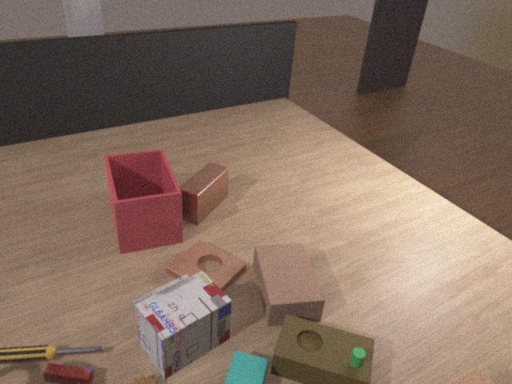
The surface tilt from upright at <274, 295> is 90 deg.
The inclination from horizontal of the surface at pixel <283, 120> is 0 deg.
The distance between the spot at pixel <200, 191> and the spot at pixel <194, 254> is 0.119 m.
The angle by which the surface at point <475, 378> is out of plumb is 90 deg.
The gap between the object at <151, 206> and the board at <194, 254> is 0.028 m.
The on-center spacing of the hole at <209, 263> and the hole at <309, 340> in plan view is 0.216 m.
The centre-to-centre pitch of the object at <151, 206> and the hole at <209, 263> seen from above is 0.172 m.
